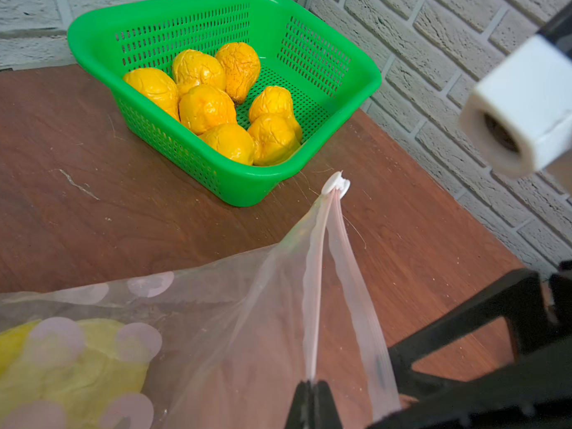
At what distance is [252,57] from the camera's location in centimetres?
43.5

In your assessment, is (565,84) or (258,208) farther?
(258,208)

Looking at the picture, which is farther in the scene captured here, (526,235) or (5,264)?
(526,235)

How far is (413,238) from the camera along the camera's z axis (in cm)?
40.8

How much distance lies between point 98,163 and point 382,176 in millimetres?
393

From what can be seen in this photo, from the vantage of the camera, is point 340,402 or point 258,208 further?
point 258,208

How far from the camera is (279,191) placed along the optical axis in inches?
15.10

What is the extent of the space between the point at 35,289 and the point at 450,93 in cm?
59.3

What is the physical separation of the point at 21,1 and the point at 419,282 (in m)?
0.609

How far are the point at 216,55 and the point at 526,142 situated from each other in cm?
44.5

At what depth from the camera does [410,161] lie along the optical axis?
507 mm

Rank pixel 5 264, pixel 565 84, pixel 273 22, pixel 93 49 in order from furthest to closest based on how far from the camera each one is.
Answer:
pixel 273 22
pixel 93 49
pixel 5 264
pixel 565 84

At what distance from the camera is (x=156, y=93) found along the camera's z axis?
33.9 cm

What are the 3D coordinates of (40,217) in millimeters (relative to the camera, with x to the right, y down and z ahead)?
(-228, 4, 288)

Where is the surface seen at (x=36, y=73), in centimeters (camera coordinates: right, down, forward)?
(-29.9, -15.9, 38.4)

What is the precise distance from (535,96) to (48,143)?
0.417m

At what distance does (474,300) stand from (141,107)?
0.296 meters

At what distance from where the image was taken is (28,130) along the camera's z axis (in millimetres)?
336

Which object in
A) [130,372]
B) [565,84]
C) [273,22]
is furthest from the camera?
[273,22]

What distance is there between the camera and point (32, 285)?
25.4 centimetres

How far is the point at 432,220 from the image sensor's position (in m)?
0.443

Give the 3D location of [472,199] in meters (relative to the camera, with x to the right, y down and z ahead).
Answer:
(0.356, -0.025, 0.497)

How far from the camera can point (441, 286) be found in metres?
0.370
